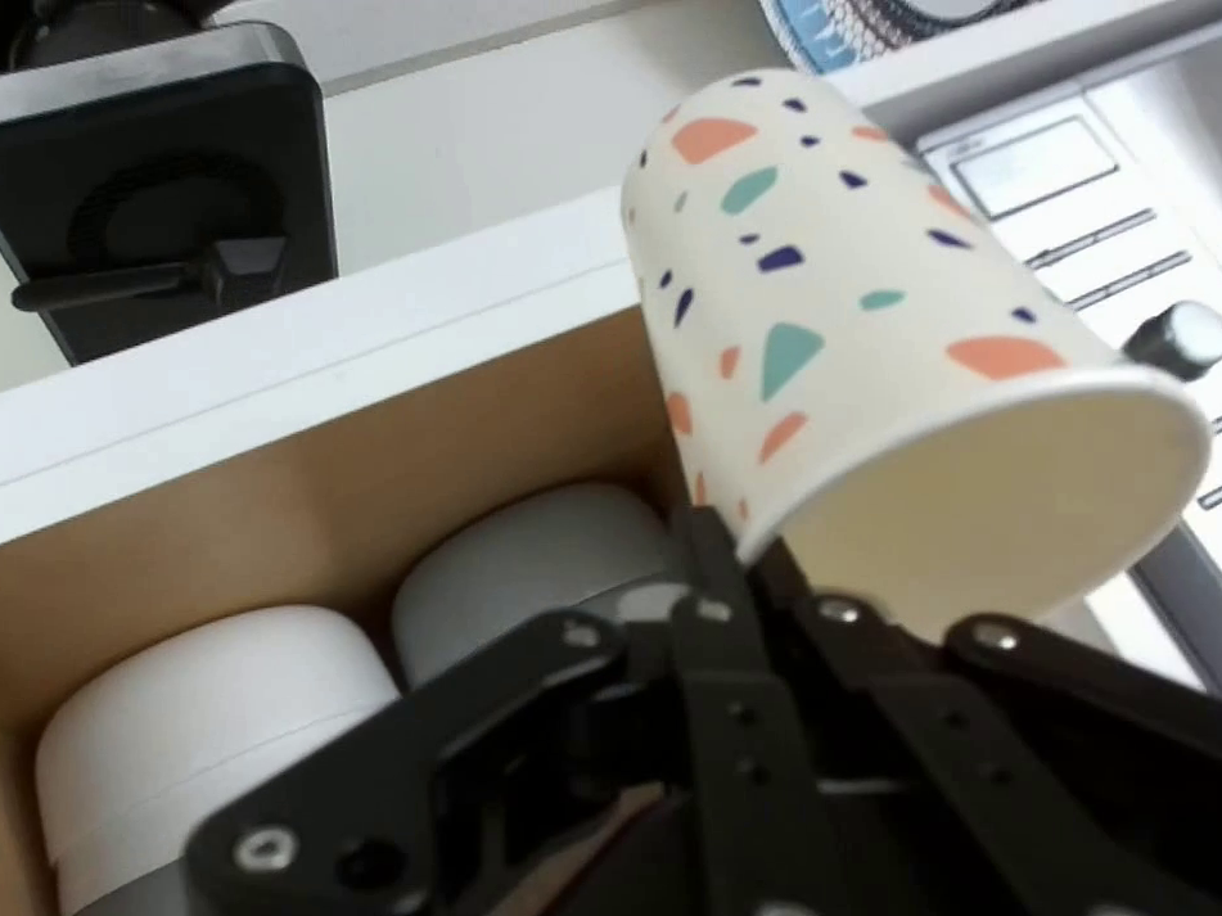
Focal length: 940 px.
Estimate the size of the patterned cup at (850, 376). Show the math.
True size ≈ 12.7 cm
Edge pixels: (623, 184), (1097, 585)
Size in the image = sqrt((1097 - 623)^2 + (585 - 184)^2) = 621 px
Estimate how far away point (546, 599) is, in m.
0.48
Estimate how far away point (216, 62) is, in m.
0.45
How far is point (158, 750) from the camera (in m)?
0.40
